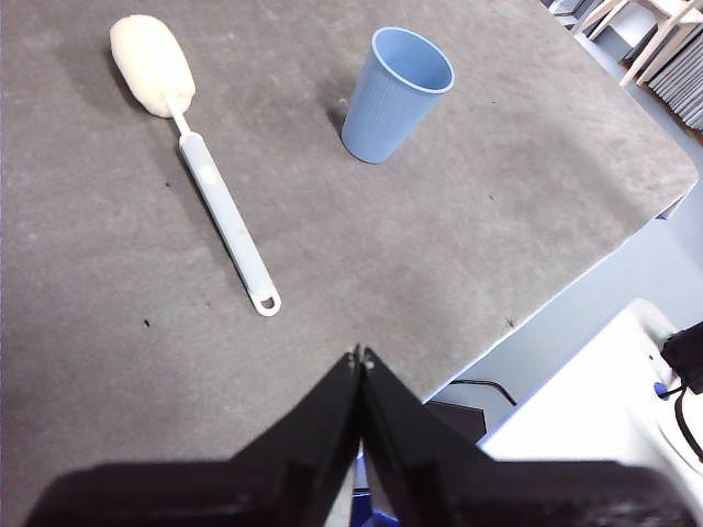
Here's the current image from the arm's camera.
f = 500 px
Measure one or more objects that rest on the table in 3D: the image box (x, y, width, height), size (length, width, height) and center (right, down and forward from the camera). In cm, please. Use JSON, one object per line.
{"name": "white handled brush", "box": [110, 14, 171, 302], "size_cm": [26.2, 4.3, 5.0], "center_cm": [-11.7, -8.3, 39.6]}

